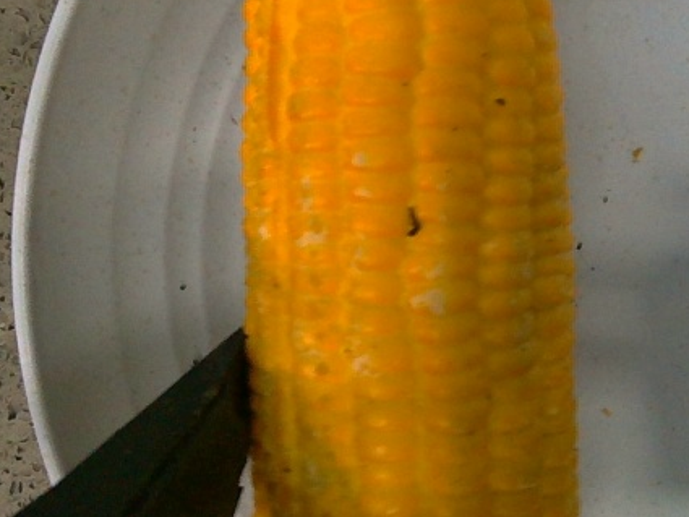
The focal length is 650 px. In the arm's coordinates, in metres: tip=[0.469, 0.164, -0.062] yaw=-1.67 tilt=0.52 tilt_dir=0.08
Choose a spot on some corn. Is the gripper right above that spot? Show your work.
Corn: pixel (406, 206)
Spot straight below the gripper: (464, 342)
Error right in the image ≈ -0.006 m
Error up in the image ≈ 0.021 m
Image right, in the arm's axes = (cos(yaw), sin(yaw)) = (cos(-1.67), sin(-1.67)) = (-0.099, -0.995)
Image up, in the arm's axes = (-sin(yaw), cos(yaw)) = (0.995, -0.099)
Move = error right * image right + error up * image up = -0.006 * (-0.099, -0.995) + 0.021 * (0.995, -0.099) = (0.021, 0.004) m
Target = tip + move = (0.469, 0.164) + (0.021, 0.004) = (0.490, 0.168) m
Distance to move = sqrt(0.021^2 + 0.004^2) = 0.021 m
Lined up (within 0.02 m)? 0.021 >= 0.02, so no
